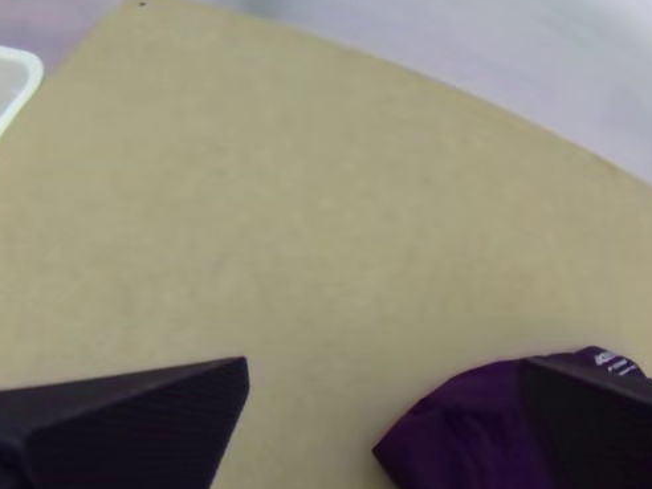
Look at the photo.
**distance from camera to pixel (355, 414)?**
Somewhere near 26.9 cm.

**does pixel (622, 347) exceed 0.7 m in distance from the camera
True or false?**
false

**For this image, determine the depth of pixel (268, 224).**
I'd say 32.3 cm.

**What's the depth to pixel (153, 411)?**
Its depth is about 6.8 cm.

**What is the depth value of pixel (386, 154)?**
Estimated at 38.7 cm.

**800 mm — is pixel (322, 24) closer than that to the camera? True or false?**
true

